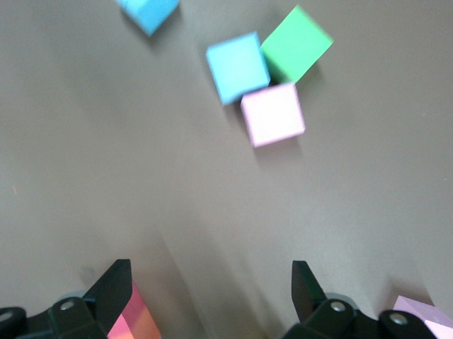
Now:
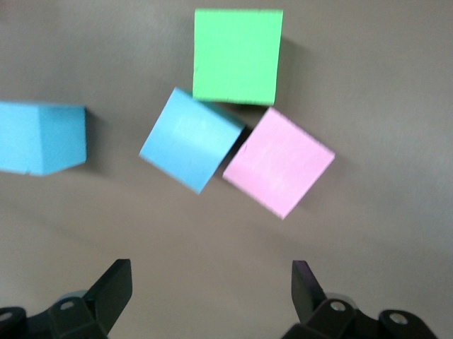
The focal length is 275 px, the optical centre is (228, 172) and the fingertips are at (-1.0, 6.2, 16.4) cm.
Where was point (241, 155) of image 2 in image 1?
[262, 96]
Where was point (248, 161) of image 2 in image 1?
[264, 101]
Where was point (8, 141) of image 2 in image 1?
out of view
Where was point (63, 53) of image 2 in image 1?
out of view
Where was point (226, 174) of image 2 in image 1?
[245, 102]
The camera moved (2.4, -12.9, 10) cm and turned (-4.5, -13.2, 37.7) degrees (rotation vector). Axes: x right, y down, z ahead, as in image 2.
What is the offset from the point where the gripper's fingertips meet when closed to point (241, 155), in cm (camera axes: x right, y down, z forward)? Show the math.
Same point in image 1: (262, 96)
Lens distortion: small
With the camera's turn undone = (262, 96) rotated by (4.5, 13.2, -37.7) degrees = (261, 45)
Shift in y = 45 - 155 = -110 px
Pixels from centre = 45 - 172 = -127 px
Depth = (focal length * move down - pixels from centre * move ahead) / shift = (275 * (-12.9) - (-127) * 10) / (-110) = (-3547.5 - (-1270)) / (-110) = -2277.5 / (-110) = 20.7 cm
Right of the camera = (x - centre x) * depth / focal length = (241 - 228) * 20.7 / 275 = 1.0 cm
Down from the camera = (y - centre y) * depth / focal length = (155 - 172) * 20.7 / 275 = -1.3 cm
Offset = (right, down, depth) - fingertips = (1.0, -1.3, 20.7) - (-1.0, 6.2, 16.4) = (2.0, -7.5, 4.3) cm
Between the fingers? no
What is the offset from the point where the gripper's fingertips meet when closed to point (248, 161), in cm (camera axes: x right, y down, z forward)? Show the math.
Same point in image 1: (264, 101)
Lens distortion: small
With the camera's turn undone = (264, 101) rotated by (4.5, 13.2, -37.7) degrees = (266, 47)
Shift in y = 47 - 161 = -114 px
Pixels from centre = 47 - 172 = -125 px
Depth = (focal length * move down - pixels from centre * move ahead) / shift = (275 * (-12.9) - (-125) * 10) / (-114) = (-3547.5 - (-1250)) / (-114) = -2297.5 / (-114) = 20.2 cm
Right of the camera = (x - centre x) * depth / focal length = (248 - 228) * 20.2 / 275 = 1.5 cm
Down from the camera = (y - centre y) * depth / focal length = (161 - 172) * 20.2 / 275 = -0.8 cm
Offset = (right, down, depth) - fingertips = (1.5, -0.8, 20.2) - (-1.0, 6.2, 16.4) = (2.5, -7.0, 3.8) cm
Between the fingers? no
